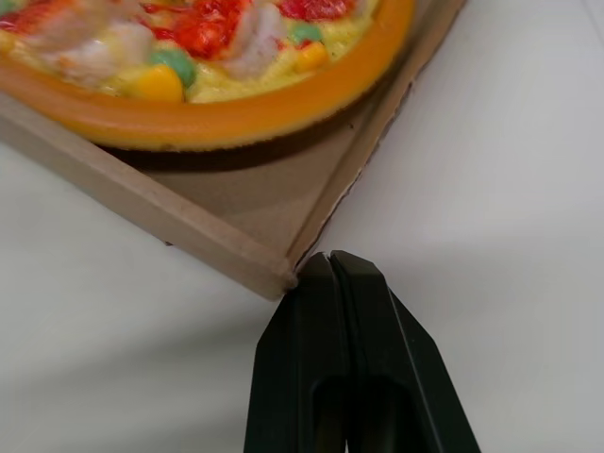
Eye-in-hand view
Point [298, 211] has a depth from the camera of 4.8 inches.
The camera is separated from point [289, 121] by 4.3 inches.
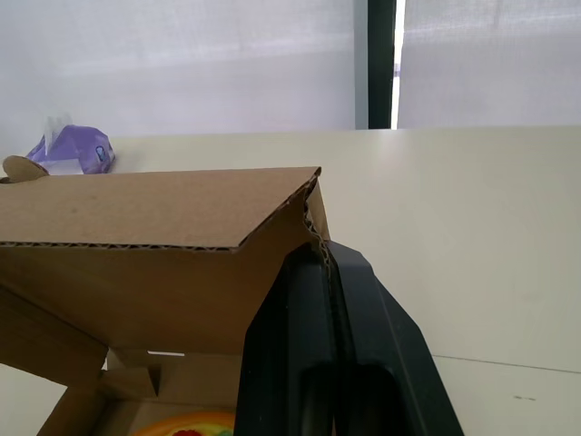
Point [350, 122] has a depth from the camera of 29.7 inches.
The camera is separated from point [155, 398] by 9.9 inches.
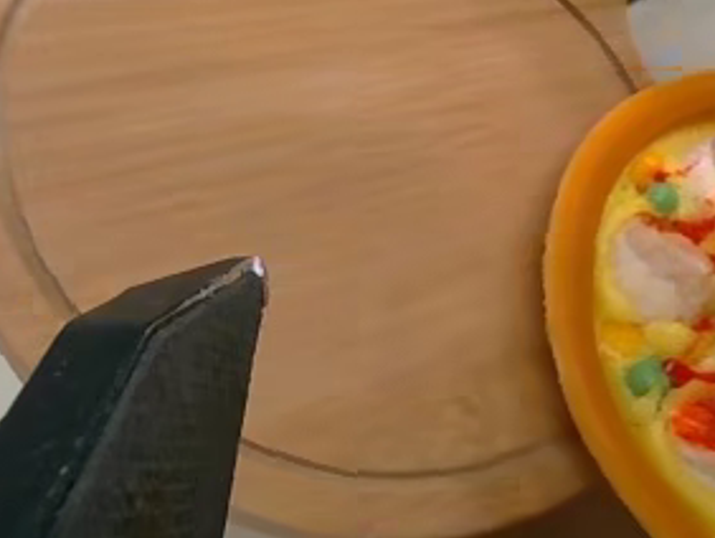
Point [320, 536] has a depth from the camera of 8.3 inches.
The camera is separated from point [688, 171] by 10.2 inches.
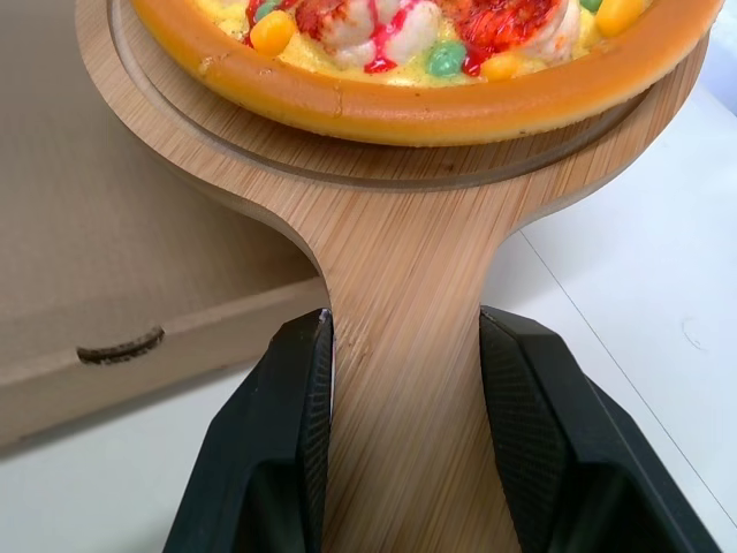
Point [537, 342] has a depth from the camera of 2.9 inches.
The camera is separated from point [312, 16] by 4.0 inches.
